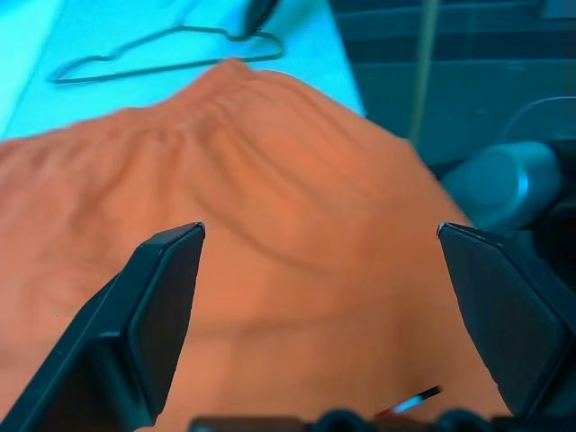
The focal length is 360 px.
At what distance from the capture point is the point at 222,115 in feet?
1.031

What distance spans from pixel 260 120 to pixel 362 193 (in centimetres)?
11.1

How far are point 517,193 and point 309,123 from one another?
22.6 cm

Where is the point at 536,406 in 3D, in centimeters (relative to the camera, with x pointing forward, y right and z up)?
(6.5, 4.7, -3.6)

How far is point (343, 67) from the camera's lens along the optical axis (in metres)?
0.337

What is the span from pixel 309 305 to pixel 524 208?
26.6 cm

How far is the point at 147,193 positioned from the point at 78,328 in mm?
239

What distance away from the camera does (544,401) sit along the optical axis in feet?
0.212

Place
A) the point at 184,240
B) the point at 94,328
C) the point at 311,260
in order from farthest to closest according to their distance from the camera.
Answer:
the point at 311,260 → the point at 184,240 → the point at 94,328

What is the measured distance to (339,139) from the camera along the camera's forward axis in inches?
10.68

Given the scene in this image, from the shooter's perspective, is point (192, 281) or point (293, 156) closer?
point (192, 281)

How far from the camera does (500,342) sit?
0.250ft

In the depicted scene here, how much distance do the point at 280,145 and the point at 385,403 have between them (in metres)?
0.191

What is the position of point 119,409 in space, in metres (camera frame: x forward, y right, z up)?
(0.066, -0.031, -0.037)

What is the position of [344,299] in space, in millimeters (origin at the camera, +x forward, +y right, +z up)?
(217, 35, -51)

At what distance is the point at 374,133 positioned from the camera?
265 millimetres

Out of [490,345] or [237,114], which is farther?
[237,114]

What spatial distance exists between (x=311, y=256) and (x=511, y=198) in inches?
9.63

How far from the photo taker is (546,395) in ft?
0.210

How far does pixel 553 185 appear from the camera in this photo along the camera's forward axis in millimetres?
337

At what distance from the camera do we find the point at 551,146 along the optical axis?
0.351m

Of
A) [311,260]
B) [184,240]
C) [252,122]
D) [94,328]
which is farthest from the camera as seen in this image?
[252,122]

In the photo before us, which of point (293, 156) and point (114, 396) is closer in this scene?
point (114, 396)
